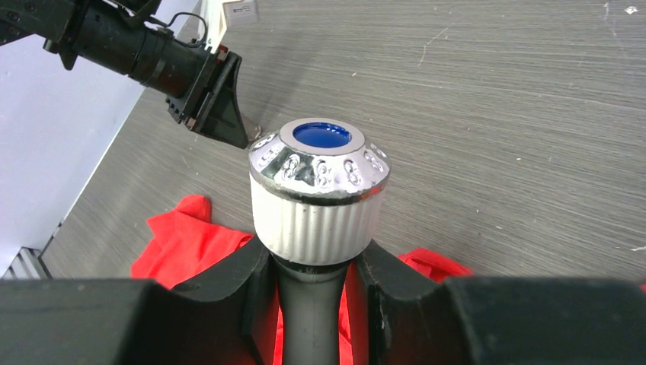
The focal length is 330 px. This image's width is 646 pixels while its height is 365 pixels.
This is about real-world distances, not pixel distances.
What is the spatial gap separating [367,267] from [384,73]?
1.134ft

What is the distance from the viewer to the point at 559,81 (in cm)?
29.3

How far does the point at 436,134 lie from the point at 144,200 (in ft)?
1.495

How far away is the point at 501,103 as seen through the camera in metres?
0.310

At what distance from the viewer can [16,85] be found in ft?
1.954

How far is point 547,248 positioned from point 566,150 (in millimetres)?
85

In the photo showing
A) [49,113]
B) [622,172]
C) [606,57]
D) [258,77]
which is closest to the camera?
[622,172]

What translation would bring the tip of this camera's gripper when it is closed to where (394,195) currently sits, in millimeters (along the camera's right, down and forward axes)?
(78, -9, 180)

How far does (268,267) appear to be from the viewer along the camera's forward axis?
0.318ft

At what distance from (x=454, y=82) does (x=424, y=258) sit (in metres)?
0.199

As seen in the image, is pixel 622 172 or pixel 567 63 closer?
pixel 622 172

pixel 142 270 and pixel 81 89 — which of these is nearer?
pixel 142 270

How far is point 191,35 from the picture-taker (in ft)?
2.151

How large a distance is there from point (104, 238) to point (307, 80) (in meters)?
0.427

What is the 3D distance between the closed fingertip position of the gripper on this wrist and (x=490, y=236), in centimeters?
19.5

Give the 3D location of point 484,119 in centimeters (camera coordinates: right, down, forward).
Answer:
(15.8, -6.4, 31.3)

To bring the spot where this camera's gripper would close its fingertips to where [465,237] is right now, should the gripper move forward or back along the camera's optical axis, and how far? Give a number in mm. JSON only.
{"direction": "forward", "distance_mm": 135}

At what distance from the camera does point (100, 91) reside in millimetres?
701

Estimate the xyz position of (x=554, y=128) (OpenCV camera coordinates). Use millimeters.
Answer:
(203, -51, 281)

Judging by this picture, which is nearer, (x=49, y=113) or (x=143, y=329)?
(x=143, y=329)

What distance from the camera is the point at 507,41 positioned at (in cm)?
33.0

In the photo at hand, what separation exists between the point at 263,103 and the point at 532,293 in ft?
1.546

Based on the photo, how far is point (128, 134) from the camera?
2.086 ft

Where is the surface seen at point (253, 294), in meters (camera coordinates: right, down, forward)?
(-0.015, 0.025, 0.077)

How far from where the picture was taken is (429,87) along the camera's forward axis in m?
0.355

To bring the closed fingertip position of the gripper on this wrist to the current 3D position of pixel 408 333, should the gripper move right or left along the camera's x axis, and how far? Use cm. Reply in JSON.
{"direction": "right", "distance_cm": 1.7}

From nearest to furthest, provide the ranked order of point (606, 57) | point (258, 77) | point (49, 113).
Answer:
point (606, 57)
point (258, 77)
point (49, 113)
